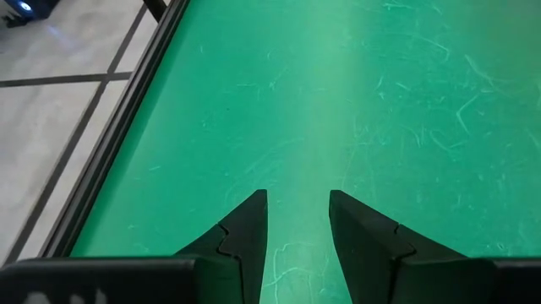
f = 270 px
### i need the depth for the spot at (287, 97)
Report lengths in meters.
About 0.310 meters

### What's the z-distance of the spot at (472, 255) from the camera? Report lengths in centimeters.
About 19.8 centimeters

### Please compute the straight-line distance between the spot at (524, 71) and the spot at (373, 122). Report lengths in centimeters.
About 14.6 centimeters

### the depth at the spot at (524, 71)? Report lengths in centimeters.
About 25.5 centimeters

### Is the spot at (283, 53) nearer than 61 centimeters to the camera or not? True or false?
True

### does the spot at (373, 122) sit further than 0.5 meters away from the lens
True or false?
False

